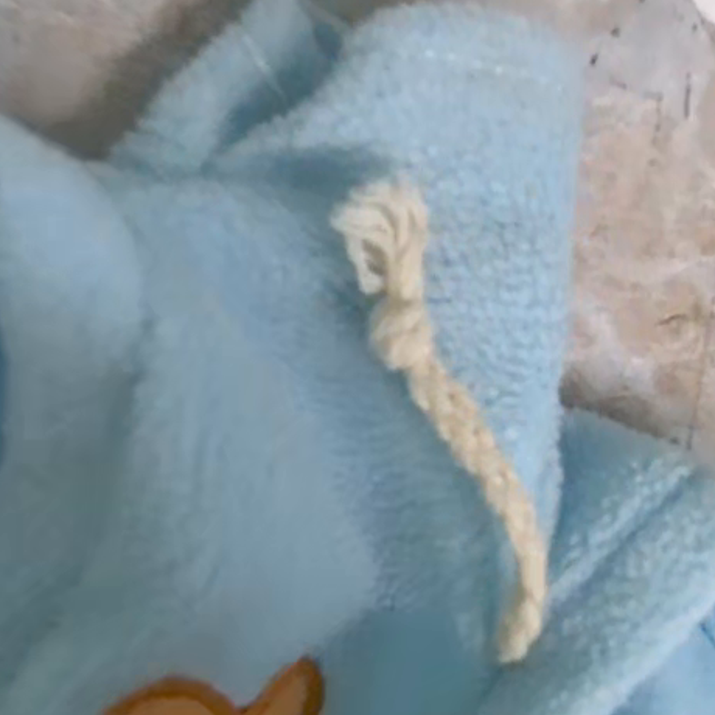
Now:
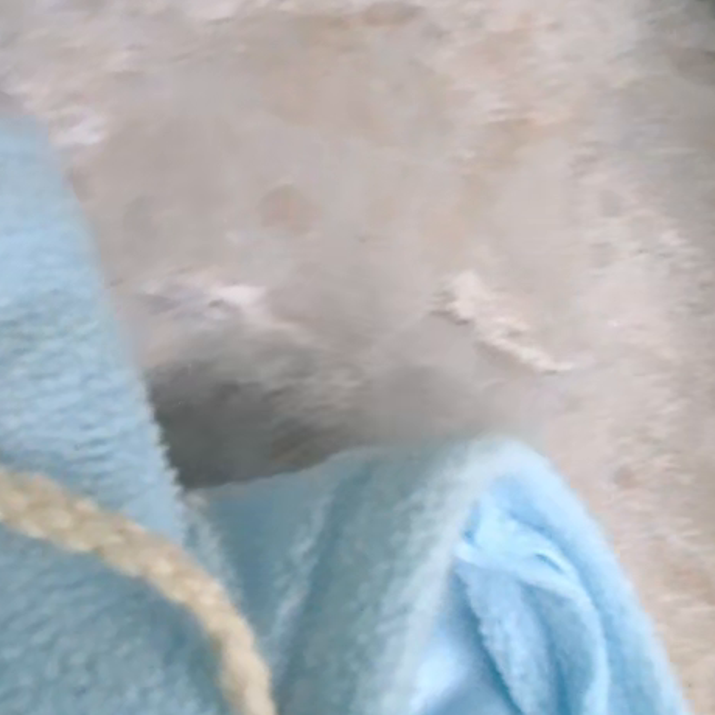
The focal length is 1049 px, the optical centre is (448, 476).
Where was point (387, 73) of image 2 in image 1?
out of view
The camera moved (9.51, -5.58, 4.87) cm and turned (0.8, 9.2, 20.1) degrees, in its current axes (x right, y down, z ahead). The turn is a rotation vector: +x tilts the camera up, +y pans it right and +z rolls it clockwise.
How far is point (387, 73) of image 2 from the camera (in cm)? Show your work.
In image 1: out of view, so can't triangulate
Depth by eye ~ 17.3 cm
